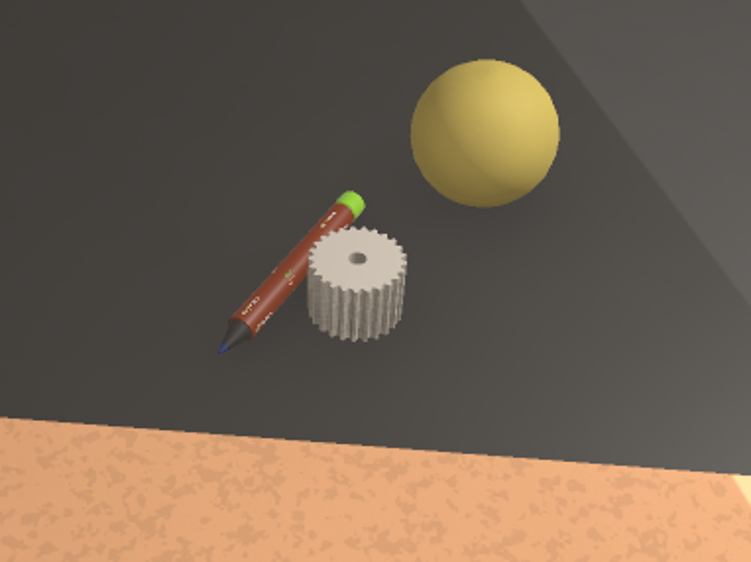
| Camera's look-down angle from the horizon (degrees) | 43° |
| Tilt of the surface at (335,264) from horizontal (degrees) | 0° |
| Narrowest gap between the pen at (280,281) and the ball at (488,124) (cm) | 2.5 centimeters |
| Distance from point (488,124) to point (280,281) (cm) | 9.4 centimeters |
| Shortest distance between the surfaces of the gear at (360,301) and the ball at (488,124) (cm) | 4.0 centimeters |
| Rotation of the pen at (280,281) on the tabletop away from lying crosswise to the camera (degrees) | 62° |
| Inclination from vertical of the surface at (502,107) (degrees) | 56° |
